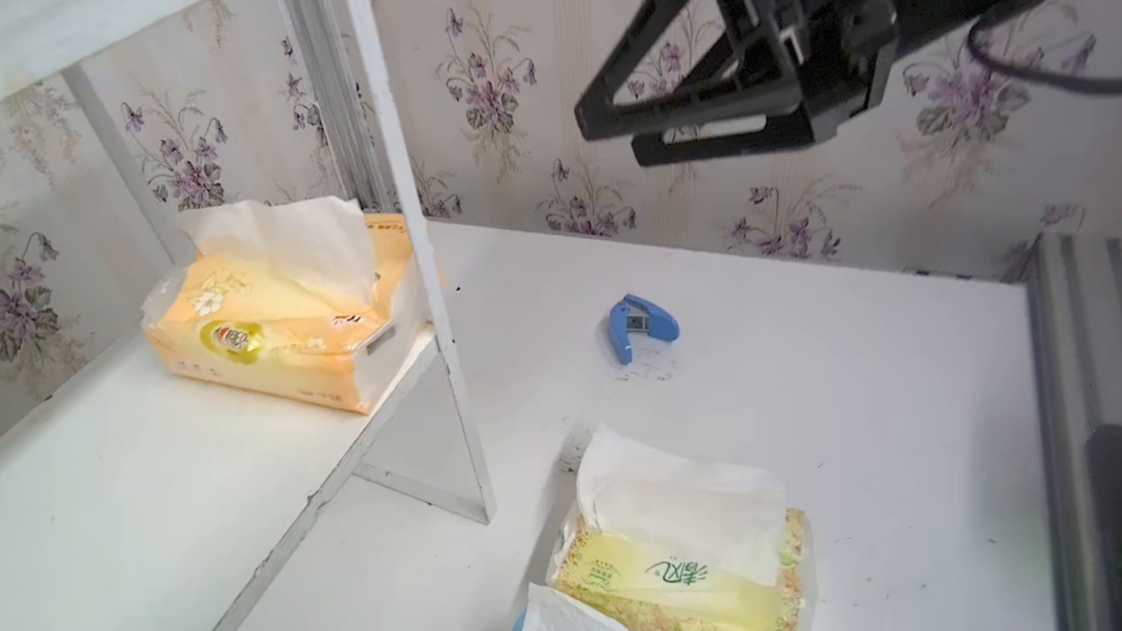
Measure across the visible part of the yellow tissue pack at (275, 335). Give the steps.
Actual span ≈ 14.2 cm
Edges: (164, 362), (424, 300)
Span in the image = √((424 − 164)² + (362 − 300)²) = 267 px
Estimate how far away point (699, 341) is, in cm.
51.0
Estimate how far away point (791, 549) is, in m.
0.328
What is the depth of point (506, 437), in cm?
47.8
